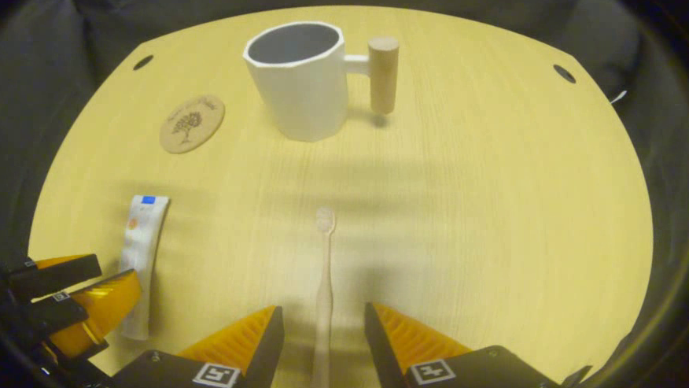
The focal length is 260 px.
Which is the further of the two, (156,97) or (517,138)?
(156,97)

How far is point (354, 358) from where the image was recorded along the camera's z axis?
16.3 cm

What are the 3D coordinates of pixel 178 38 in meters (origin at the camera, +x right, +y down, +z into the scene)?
(-0.358, -0.395, 0.364)

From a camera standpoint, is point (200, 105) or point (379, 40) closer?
point (379, 40)

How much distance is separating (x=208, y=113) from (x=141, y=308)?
263 mm

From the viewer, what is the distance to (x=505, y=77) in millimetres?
279

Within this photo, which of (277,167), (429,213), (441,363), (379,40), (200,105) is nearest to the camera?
(441,363)

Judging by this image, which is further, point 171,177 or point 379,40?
point 171,177

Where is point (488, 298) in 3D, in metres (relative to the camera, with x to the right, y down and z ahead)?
(0.128, 0.103, 0.177)

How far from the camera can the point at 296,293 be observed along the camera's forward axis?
0.614 ft

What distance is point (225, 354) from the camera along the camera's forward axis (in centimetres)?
8.1

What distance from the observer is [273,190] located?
22.3cm

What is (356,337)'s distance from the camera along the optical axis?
6.74 inches

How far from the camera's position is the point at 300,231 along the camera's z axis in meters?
0.207

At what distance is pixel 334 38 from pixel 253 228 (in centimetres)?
19.8

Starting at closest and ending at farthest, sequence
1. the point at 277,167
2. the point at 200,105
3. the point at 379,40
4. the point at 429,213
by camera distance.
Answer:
the point at 379,40
the point at 429,213
the point at 277,167
the point at 200,105

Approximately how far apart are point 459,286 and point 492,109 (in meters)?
0.232

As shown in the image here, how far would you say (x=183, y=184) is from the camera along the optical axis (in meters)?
0.229

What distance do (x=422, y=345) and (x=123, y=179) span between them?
1.209ft

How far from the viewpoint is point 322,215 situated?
0.697ft

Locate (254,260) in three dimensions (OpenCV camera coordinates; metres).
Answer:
(-0.076, 0.065, 0.198)

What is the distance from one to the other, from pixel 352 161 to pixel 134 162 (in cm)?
28.2

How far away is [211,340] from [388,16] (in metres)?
0.537
